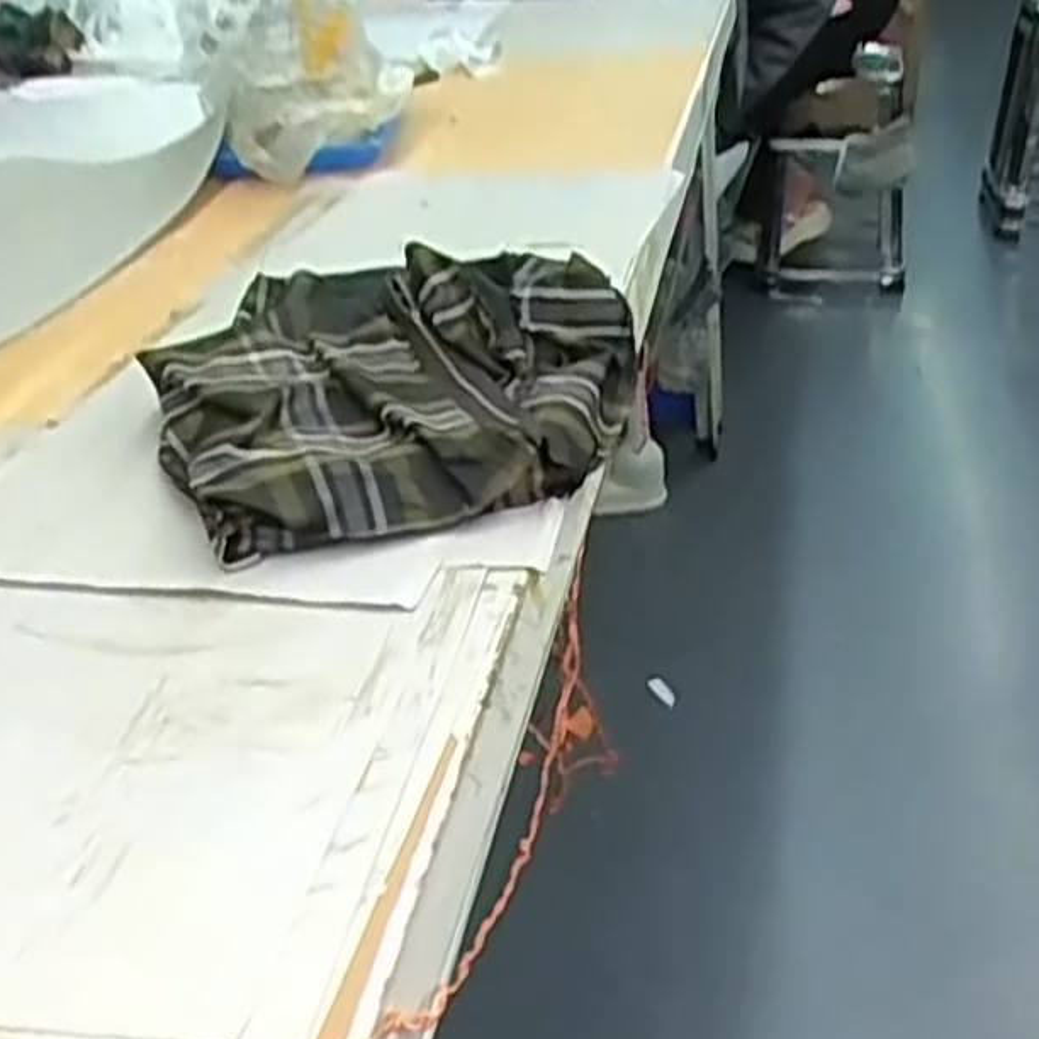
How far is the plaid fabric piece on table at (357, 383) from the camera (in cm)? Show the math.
Edge pixels: (157, 450), (639, 348)
True size ≈ 35.3 cm
Size in pixels = √((639 − 157)² + (450 − 348)²) = 493 px
Focal length ≈ 1210 px
Distance = focal length × true size / size in pixels = 1210 × 35.3 / 493 = 86.6 cm
